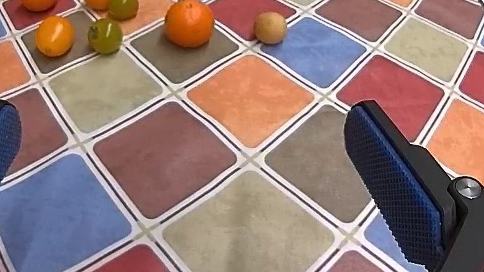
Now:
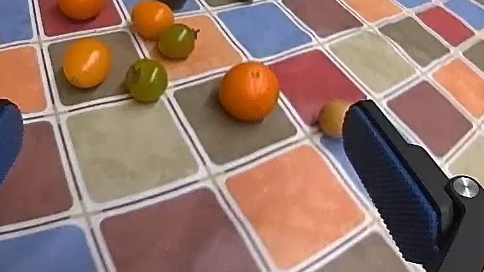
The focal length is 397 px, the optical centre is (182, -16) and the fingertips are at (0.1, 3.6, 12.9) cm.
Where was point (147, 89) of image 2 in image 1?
[106, 42]
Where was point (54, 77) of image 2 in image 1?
[31, 56]
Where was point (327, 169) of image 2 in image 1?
[271, 67]
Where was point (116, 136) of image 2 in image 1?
[91, 83]
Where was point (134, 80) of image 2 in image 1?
[94, 37]
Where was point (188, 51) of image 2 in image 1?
[135, 9]
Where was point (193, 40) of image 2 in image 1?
out of view
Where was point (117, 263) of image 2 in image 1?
[112, 172]
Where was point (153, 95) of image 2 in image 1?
[113, 46]
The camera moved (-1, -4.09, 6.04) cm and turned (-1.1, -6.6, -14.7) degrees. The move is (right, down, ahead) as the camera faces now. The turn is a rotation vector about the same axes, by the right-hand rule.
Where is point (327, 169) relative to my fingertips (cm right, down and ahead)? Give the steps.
Match in image 1: (271, 67)
Lens distortion: too large to triangulate
Estimated depth: about 21.5 cm
Right of the camera: about 8.9 cm
Down from the camera: about 11.5 cm
Offset = (right, down, depth) - fingertips = (8.9, 11.5, 21.5) - (0.1, 3.6, 12.9) = (8.8, 7.9, 8.6) cm
Between the fingers? no
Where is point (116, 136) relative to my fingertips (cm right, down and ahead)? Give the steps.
Match in image 1: (91, 83)
Lens distortion: too large to triangulate
Estimated depth: about 22.6 cm
Right of the camera: about -4.0 cm
Down from the camera: about 9.3 cm
Offset = (right, down, depth) - fingertips = (-4.0, 9.3, 22.6) - (0.1, 3.6, 12.9) = (-4.1, 5.7, 9.7) cm
Between the fingers? no
